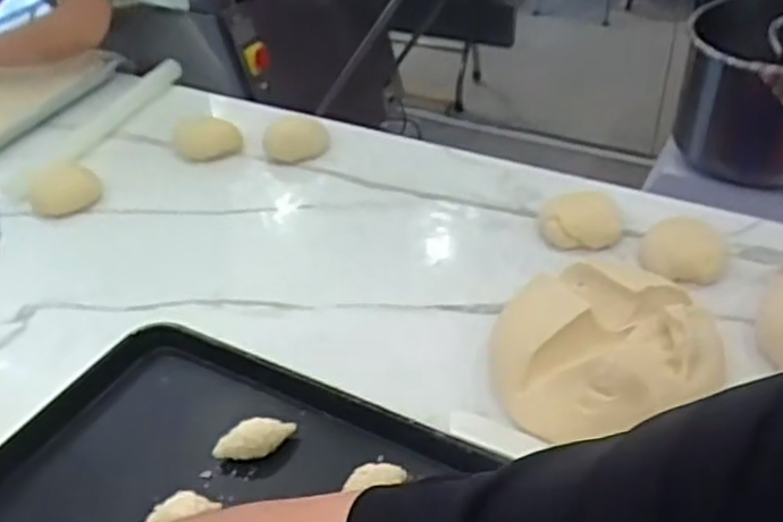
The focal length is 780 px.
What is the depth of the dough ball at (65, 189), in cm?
107.8
